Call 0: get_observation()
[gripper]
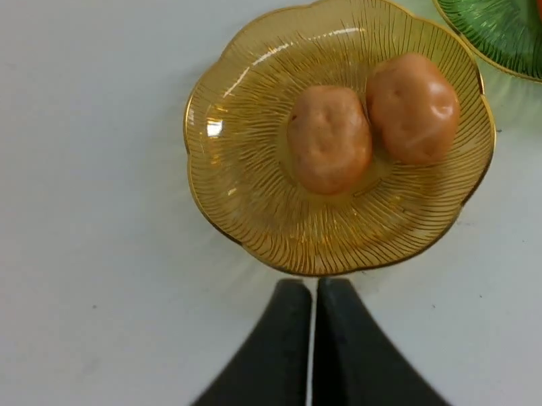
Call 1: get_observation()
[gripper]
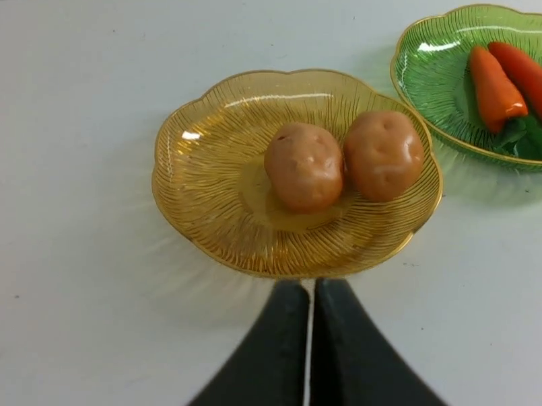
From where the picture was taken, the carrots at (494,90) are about 59.9 centimetres away.
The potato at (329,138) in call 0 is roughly 6.4 centimetres across.
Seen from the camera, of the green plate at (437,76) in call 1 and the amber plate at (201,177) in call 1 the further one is the green plate.
